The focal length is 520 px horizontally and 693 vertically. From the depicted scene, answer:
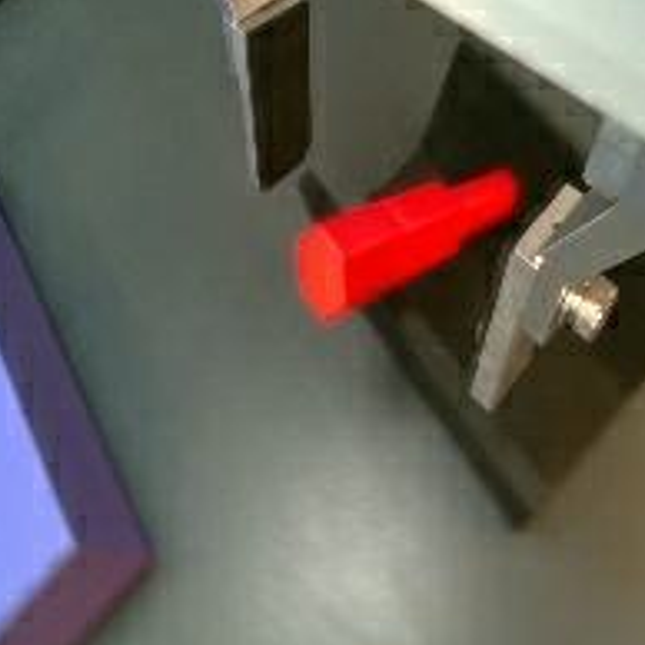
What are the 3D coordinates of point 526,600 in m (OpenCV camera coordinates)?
(0.074, 0.076, 0.182)

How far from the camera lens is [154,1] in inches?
12.64

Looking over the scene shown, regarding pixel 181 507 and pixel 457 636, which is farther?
pixel 181 507

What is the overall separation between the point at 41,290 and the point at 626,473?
0.280 m

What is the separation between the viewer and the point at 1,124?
0.322m

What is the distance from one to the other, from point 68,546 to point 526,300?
15.4cm

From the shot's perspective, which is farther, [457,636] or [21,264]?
[21,264]

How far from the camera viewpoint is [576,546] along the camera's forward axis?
0.183 metres

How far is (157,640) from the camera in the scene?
0.209m

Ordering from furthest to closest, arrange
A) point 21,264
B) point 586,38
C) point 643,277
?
point 21,264, point 643,277, point 586,38

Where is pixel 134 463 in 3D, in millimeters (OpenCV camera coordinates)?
(-84, 48, 235)

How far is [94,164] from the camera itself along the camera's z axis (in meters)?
0.294

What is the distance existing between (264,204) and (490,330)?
0.164m

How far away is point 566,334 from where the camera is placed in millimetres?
200

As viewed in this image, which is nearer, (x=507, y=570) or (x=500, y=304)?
(x=500, y=304)

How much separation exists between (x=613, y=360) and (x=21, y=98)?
0.339 m

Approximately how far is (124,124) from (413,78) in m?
0.160

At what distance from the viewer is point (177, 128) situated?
0.287 meters

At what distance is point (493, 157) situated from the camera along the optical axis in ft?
0.695

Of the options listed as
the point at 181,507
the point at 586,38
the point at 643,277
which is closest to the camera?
the point at 586,38

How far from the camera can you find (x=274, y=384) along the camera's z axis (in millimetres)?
230

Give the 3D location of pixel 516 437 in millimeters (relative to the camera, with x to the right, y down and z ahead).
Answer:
(74, 33, 193)

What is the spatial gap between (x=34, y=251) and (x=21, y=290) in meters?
0.036
